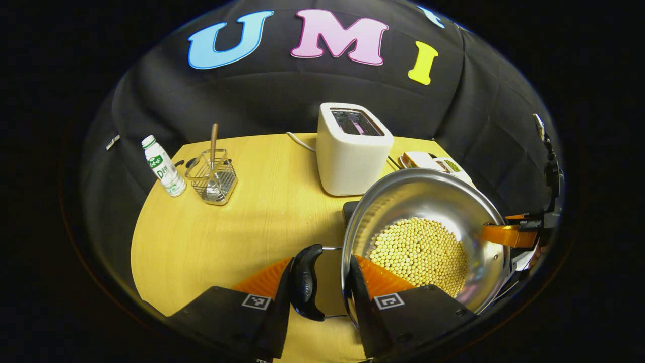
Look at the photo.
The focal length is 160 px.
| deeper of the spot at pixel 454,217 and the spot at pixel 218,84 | the spot at pixel 218,84 |
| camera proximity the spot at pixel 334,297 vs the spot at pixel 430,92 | the spot at pixel 334,297 |
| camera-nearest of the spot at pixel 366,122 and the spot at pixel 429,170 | the spot at pixel 429,170 |
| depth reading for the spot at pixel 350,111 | 14.2 inches |
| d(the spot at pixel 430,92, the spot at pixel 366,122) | 23.2 inches |
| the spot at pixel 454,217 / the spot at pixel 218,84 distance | 32.0 inches |
